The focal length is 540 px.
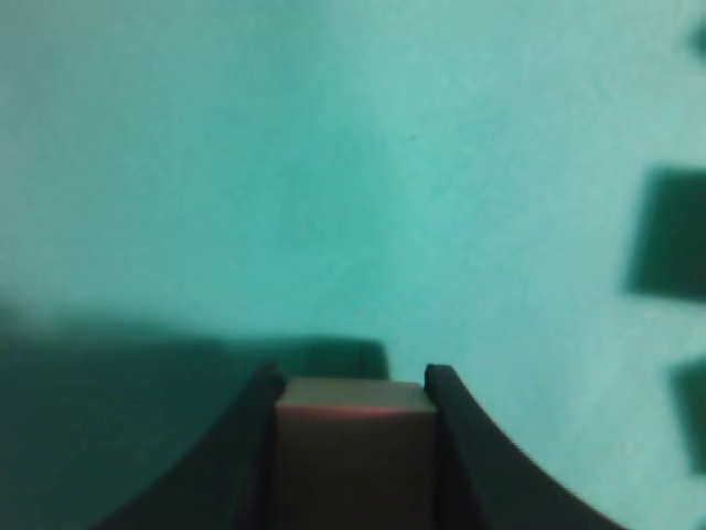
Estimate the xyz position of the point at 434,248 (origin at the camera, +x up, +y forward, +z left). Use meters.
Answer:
(-0.001, 0.133, -0.019)

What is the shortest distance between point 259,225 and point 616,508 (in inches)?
4.66

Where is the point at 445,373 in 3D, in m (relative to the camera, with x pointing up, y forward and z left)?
(-0.027, 0.113, -0.019)

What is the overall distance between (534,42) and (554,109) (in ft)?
0.052

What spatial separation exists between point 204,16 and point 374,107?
4.4cm

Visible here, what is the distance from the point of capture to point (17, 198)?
0.136 meters

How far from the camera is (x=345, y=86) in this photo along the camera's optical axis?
0.416ft

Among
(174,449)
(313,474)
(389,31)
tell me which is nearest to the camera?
(313,474)

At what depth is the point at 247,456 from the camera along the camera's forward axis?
8.1 centimetres

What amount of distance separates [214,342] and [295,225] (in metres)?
0.037

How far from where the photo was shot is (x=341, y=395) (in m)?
0.105

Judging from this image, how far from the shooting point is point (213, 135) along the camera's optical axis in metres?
0.130

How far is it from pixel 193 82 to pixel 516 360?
0.104 meters

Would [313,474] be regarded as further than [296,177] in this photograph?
No

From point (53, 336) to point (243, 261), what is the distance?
2.14 inches

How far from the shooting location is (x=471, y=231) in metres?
0.131

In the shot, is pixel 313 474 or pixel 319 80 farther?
pixel 319 80

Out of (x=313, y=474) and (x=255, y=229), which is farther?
(x=255, y=229)

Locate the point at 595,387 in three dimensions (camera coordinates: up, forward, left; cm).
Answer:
(-3.6, 13.7, -6.0)

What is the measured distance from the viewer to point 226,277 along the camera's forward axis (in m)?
0.136

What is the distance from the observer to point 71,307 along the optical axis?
0.140m

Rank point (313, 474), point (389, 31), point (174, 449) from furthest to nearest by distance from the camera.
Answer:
point (174, 449) > point (389, 31) > point (313, 474)

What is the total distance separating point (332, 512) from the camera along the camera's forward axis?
0.319ft
